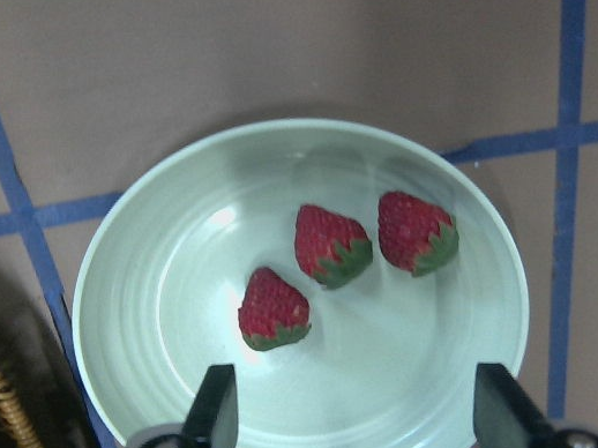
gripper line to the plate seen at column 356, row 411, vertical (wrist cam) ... 2.4 inches down
